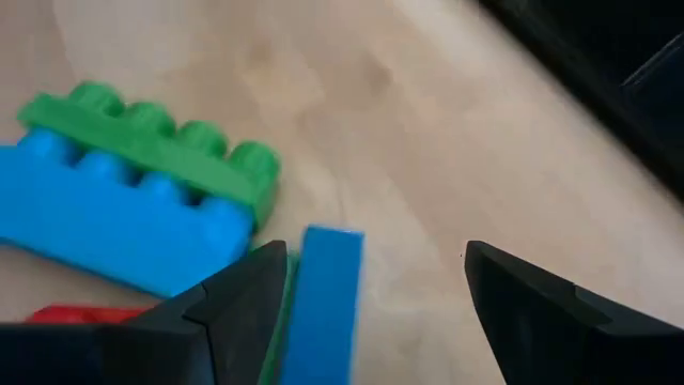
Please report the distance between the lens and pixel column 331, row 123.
Maybe 22.2 cm.
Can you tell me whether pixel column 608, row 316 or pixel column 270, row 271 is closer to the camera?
It's pixel column 608, row 316.
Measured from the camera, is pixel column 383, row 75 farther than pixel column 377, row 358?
yes
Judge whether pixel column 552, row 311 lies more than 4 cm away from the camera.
yes
